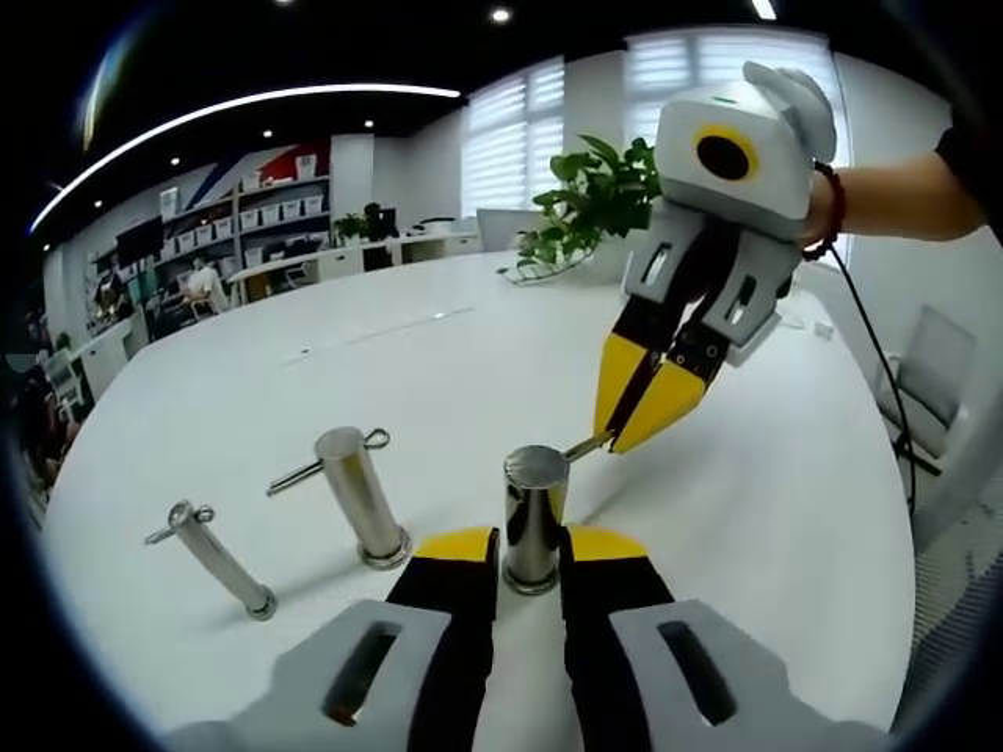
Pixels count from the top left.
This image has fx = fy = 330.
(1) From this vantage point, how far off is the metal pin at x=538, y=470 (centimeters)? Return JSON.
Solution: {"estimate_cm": 9.5}
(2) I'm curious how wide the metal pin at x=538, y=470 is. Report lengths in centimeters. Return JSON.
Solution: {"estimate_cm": 1.7}
